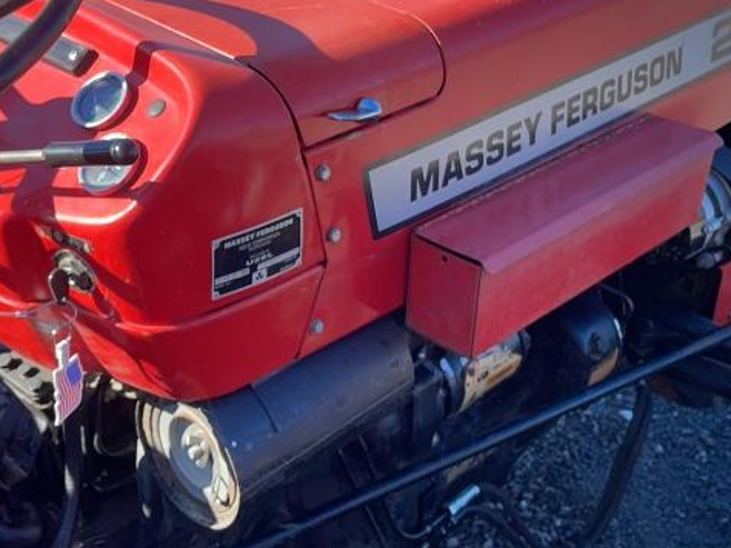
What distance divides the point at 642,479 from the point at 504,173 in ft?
4.36

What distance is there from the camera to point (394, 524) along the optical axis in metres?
2.10

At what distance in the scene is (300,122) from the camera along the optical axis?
1.54m

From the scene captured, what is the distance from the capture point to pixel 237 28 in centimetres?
160

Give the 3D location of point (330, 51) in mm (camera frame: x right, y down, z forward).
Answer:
(-46, -288, 1607)

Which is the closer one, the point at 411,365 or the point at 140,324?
the point at 140,324

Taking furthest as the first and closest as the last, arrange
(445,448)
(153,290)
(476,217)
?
1. (445,448)
2. (476,217)
3. (153,290)

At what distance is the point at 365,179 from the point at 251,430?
0.36 meters

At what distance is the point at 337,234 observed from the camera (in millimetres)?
1645

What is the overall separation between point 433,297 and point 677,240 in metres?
0.67

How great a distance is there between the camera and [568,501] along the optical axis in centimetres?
287

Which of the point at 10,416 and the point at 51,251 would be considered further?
the point at 10,416

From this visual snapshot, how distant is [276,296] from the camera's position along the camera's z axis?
160 cm

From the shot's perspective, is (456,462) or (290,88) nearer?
(290,88)

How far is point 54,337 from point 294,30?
1.70 feet

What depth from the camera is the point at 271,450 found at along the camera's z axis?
166 cm

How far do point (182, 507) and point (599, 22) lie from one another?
3.12 ft

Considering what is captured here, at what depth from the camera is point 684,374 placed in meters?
2.42

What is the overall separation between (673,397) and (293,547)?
90cm

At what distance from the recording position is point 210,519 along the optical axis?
5.61 feet

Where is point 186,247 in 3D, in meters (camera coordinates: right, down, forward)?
(-0.21, -0.03, 1.48)

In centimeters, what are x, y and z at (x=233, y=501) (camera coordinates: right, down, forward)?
(-17, 30, 165)

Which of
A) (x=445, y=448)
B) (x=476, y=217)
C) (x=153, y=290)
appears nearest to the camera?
(x=153, y=290)
